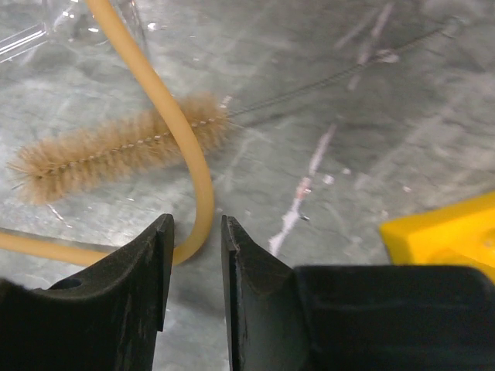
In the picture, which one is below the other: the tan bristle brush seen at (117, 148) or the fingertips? The fingertips appear below the tan bristle brush seen at (117, 148) in the picture.
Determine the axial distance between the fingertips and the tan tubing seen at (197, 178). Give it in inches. Roughly 0.6 inches ahead of the tips.
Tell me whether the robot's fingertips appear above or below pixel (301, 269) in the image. In the image, the robot's fingertips are above pixel (301, 269).
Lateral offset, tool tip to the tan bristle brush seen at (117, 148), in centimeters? Close to 3.7 centimeters left.
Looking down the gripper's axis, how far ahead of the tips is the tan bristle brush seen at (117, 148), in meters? 0.030 meters or so.
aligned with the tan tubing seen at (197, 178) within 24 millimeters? Yes.
